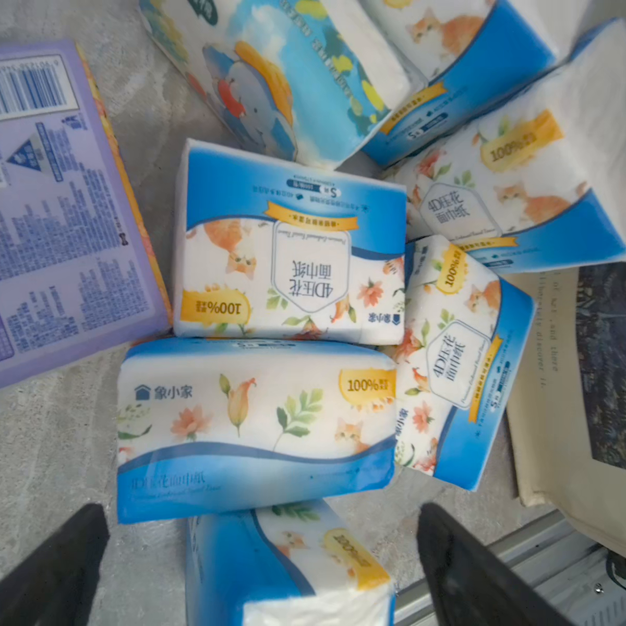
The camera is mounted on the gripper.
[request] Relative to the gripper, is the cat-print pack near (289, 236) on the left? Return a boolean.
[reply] false
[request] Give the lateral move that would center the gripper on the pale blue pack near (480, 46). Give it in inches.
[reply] 3.9 to the right
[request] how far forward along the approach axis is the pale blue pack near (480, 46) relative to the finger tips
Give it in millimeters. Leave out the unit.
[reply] 131
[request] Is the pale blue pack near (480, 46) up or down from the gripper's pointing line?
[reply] up
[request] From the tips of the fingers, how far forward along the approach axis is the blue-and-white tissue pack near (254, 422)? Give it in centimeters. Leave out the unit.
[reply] 5.5
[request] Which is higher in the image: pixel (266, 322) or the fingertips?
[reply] pixel (266, 322)
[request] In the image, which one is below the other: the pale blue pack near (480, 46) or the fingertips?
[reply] the fingertips
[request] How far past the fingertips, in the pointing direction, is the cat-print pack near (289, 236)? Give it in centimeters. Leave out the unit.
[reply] 11.4
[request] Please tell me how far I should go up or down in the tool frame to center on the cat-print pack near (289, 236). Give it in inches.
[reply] 1.7 up
